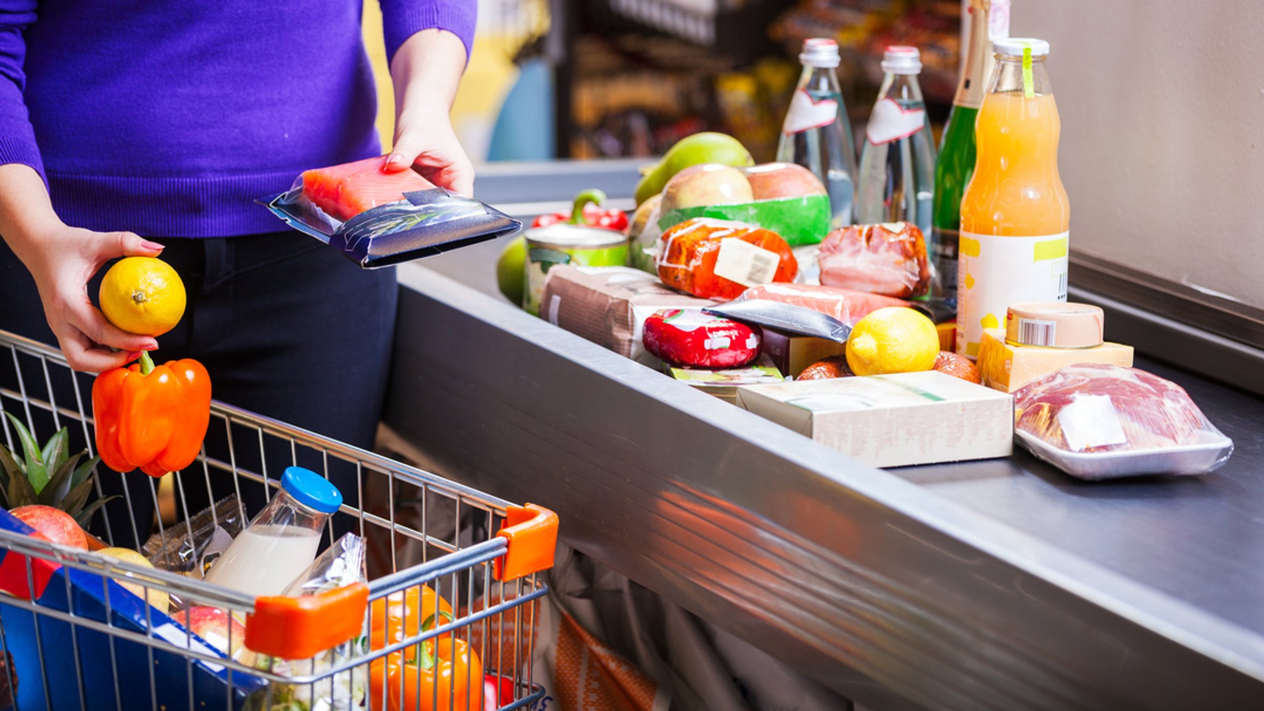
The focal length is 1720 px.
Q: Estimate the distance between the camera and the packaged salmon fillet at (383,214). No need to be exact. Say it as you would aloud.
A: One hundred twenty-four centimetres.
Q: i need the depth for the plastic-wrapped meat package at (1115,424)
No need to be exact. Say it as you would aloud.
A: One hundred sixteen centimetres.
Q: Depth order question: does the orange juice bottle at (1013,197) come after the sparkling water bottle at (899,149) going away from the camera? Reply YES or NO.
A: NO.
